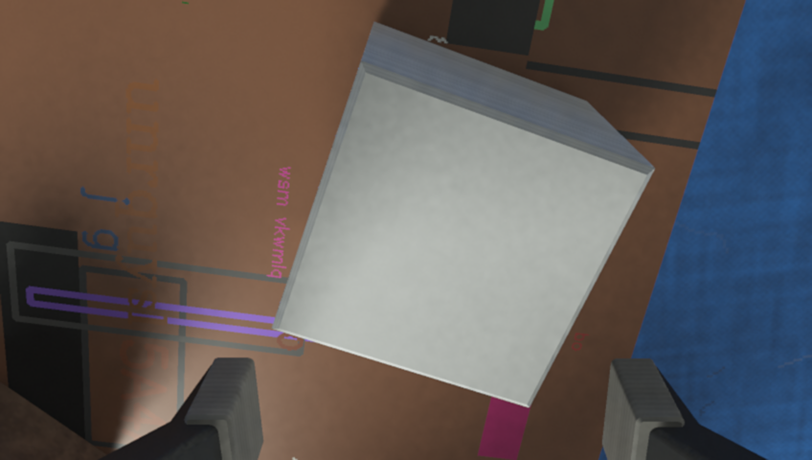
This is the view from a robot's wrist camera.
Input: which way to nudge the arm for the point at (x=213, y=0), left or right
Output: left
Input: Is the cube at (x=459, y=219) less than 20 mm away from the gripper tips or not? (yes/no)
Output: no
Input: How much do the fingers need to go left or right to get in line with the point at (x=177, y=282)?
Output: 55 mm left
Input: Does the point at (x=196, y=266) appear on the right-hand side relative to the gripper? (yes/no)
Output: no
